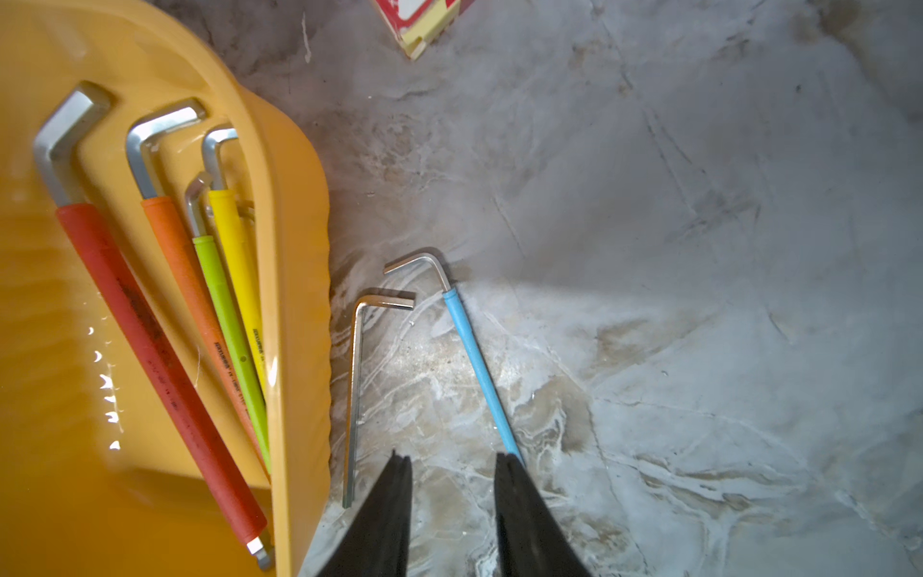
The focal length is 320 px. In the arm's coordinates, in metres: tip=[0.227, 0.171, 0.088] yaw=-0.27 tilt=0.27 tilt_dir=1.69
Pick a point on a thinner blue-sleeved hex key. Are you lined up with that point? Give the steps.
Thinner blue-sleeved hex key: pixel (480, 369)
Spot straight below the gripper: (472, 359)
Error right in the image ≈ 0.004 m
Error up in the image ≈ -0.005 m
Image right, in the arm's axes = (cos(yaw), sin(yaw)) = (cos(-0.27), sin(-0.27)) = (0.964, -0.267)
Image up, in the arm's axes = (-sin(yaw), cos(yaw)) = (0.267, 0.964)
Move = error right × image right + error up × image up = 0.004 × (0.964, -0.267) + (-0.005) × (0.267, 0.964) = (0.003, -0.006) m
New position = tip + move = (0.227, 0.171) + (0.003, -0.006) = (0.230, 0.165) m
Distance to move = √(0.003² + (-0.006)²) = 0.007 m
Lined up (within 0.02 m)? 0.007 < 0.02, so yes
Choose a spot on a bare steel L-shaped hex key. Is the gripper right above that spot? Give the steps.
Bare steel L-shaped hex key: pixel (355, 390)
Spot straight below the gripper: (472, 359)
Error right in the image ≈ -0.065 m
Error up in the image ≈ -0.021 m
Image right, in the arm's axes = (cos(yaw), sin(yaw)) = (cos(-0.27), sin(-0.27)) = (0.964, -0.267)
Image up, in the arm's axes = (-sin(yaw), cos(yaw)) = (0.267, 0.964)
Move = error right × image right + error up × image up = -0.065 × (0.964, -0.267) + (-0.021) × (0.267, 0.964) = (-0.068, -0.003) m
New position = tip + move = (0.227, 0.171) + (-0.068, -0.003) = (0.159, 0.168) m
Distance to move = √((-0.068)² + (-0.003)²) = 0.068 m
Lined up (within 0.02 m)? 0.068 ≥ 0.02, so no
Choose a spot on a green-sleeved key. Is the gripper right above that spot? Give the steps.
Green-sleeved key: pixel (225, 320)
Spot straight below the gripper: (472, 359)
Error right in the image ≈ -0.125 m
Error up in the image ≈ 0.019 m
Image right, in the arm's axes = (cos(yaw), sin(yaw)) = (cos(-0.27), sin(-0.27)) = (0.964, -0.267)
Image up, in the arm's axes = (-sin(yaw), cos(yaw)) = (0.267, 0.964)
Move = error right × image right + error up × image up = -0.125 × (0.964, -0.267) + 0.019 × (0.267, 0.964) = (-0.115, 0.052) m
New position = tip + move = (0.227, 0.171) + (-0.115, 0.052) = (0.112, 0.223) m
Distance to move = √((-0.115)² + 0.052²) = 0.126 m
Lined up (within 0.02 m)? 0.126 ≥ 0.02, so no
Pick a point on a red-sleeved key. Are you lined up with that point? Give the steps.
Red-sleeved key: pixel (160, 359)
Spot straight below the gripper: (472, 359)
Error right in the image ≈ -0.155 m
Error up in the image ≈ 0.002 m
Image right, in the arm's axes = (cos(yaw), sin(yaw)) = (cos(-0.27), sin(-0.27)) = (0.964, -0.267)
Image up, in the arm's axes = (-sin(yaw), cos(yaw)) = (0.267, 0.964)
Move = error right × image right + error up × image up = -0.155 × (0.964, -0.267) + 0.002 × (0.267, 0.964) = (-0.149, 0.043) m
New position = tip + move = (0.227, 0.171) + (-0.149, 0.043) = (0.078, 0.214) m
Distance to move = √((-0.149)² + 0.043²) = 0.155 m
Lined up (within 0.02 m)? 0.155 ≥ 0.02, so no
